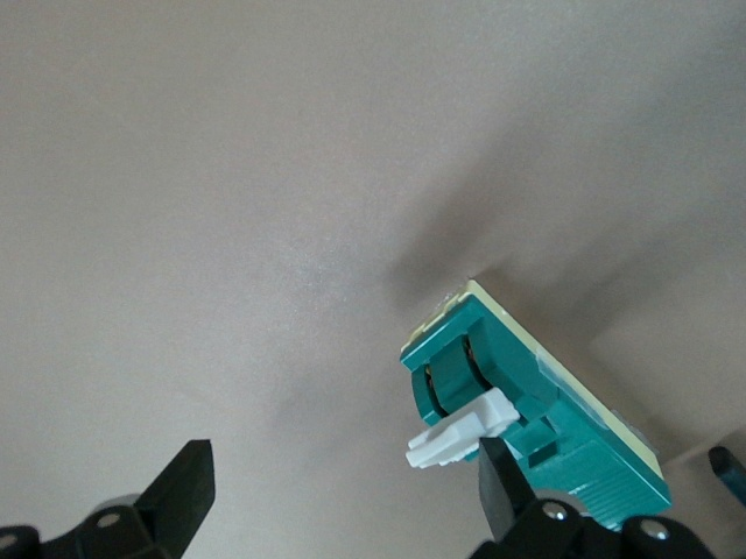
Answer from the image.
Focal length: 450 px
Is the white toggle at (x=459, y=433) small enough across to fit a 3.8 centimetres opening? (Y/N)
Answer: Y
